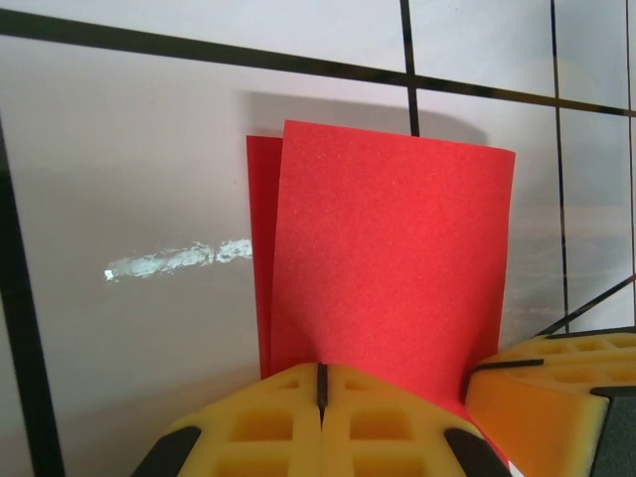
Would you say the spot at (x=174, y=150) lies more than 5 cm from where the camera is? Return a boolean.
true
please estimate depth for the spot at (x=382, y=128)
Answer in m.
~0.109 m
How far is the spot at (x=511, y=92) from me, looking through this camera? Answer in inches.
~5.9 in
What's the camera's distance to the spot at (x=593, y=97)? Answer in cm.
~19.9 cm
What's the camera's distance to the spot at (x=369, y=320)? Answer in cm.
~10.4 cm
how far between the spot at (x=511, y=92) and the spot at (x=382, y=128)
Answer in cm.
~7.5 cm
